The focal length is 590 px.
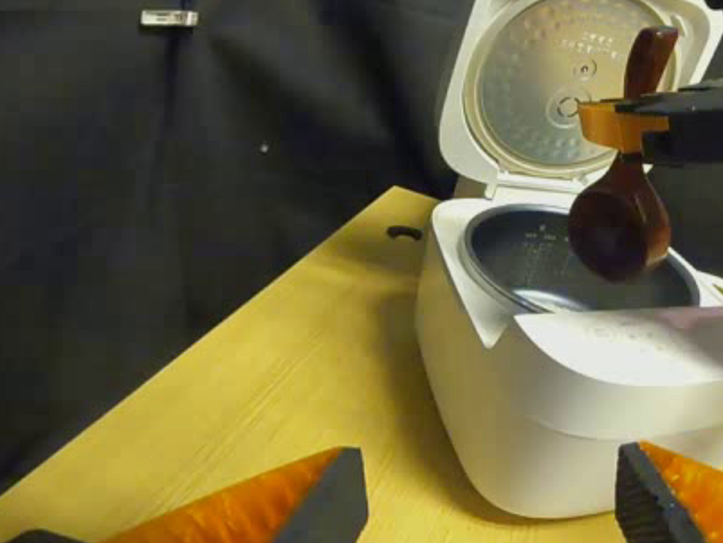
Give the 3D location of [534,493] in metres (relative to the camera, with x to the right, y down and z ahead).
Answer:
(0.103, 0.167, 0.339)

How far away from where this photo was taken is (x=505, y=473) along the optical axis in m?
0.341

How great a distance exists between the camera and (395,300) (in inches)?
24.43

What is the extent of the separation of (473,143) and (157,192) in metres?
0.658

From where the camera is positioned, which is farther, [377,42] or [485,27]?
[377,42]

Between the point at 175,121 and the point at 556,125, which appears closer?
the point at 556,125

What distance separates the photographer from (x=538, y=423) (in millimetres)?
303

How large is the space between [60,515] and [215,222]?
749 millimetres

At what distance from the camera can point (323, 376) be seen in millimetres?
499

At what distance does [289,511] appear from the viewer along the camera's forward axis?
12.5 cm

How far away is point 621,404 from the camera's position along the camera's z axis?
0.918 ft

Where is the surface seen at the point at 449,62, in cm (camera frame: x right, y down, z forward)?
(6.8, -19.3, 43.7)

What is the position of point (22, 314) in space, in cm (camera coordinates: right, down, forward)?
(-53.7, 9.4, 79.2)

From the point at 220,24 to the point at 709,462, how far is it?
3.034 feet

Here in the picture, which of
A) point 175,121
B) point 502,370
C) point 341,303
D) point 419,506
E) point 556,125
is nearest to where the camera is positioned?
point 502,370

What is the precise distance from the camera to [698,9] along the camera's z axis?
38.8 centimetres

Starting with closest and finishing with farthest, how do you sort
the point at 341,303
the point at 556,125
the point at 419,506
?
the point at 419,506, the point at 556,125, the point at 341,303

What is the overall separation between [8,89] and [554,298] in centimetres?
73.1

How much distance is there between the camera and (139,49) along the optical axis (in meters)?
0.786

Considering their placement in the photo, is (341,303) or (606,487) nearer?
(606,487)

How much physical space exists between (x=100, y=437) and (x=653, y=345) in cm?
38.6

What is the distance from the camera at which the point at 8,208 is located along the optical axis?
0.704m

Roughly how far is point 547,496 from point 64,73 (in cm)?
79.5
